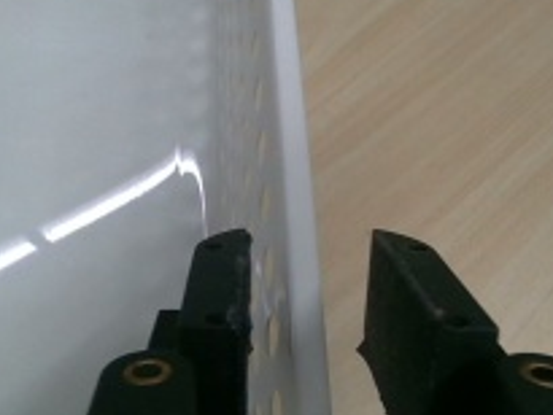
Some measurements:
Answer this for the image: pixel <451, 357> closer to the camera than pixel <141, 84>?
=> yep
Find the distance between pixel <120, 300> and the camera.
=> roughly 171 millimetres
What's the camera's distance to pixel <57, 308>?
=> roughly 166 millimetres
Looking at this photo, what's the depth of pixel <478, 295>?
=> roughly 191 millimetres
